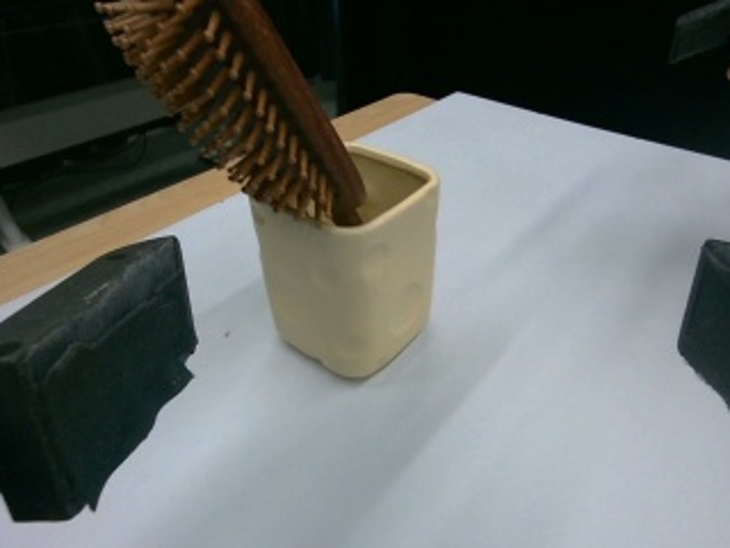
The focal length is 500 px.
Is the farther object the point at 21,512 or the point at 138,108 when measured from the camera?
the point at 138,108

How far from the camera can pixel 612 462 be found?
25.0 centimetres

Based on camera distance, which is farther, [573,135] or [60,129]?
[60,129]

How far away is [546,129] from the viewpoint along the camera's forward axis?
23.26 inches

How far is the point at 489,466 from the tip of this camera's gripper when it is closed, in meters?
0.185

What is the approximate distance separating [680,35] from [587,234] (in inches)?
6.79

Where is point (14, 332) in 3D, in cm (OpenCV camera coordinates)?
(-4.2, 0.7, 6.2)

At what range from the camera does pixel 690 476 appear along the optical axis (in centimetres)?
24.1

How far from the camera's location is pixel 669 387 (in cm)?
28.5

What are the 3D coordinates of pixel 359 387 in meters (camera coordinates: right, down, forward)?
(-0.003, 0.067, 0.296)

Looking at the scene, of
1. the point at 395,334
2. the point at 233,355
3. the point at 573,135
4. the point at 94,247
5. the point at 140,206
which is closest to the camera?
the point at 395,334

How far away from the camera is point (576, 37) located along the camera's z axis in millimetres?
848

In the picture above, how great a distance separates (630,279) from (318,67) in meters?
2.411

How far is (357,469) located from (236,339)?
124mm

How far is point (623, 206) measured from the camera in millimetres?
448

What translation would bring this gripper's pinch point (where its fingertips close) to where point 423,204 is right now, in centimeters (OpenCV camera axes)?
(1.8, -3.1, 14.7)

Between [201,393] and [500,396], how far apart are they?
17.5cm

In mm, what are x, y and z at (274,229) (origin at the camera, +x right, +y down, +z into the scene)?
(-45, -23, 255)

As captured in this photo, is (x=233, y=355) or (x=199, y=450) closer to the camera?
(x=199, y=450)

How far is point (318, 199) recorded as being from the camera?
0.224 meters

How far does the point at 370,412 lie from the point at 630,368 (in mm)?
165

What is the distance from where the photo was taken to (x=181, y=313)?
0.283 feet

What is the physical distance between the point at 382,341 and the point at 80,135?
1627 millimetres

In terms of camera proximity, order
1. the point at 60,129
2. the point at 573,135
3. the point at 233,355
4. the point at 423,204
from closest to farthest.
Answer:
1. the point at 423,204
2. the point at 233,355
3. the point at 573,135
4. the point at 60,129

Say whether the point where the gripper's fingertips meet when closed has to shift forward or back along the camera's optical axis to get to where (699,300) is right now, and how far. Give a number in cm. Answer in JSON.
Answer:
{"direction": "back", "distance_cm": 3.1}

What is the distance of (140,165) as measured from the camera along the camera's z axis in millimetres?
1952

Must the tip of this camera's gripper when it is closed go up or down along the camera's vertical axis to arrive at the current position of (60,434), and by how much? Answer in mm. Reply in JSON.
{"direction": "down", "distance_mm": 24}
